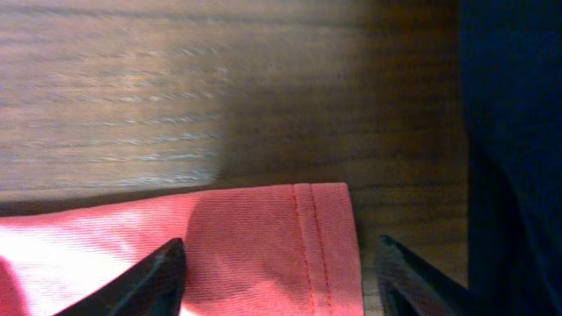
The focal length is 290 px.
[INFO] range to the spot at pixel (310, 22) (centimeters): 11
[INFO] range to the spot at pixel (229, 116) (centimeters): 11
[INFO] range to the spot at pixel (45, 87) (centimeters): 11
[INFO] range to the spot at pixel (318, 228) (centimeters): 10
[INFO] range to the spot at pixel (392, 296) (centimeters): 8
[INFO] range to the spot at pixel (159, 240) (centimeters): 10
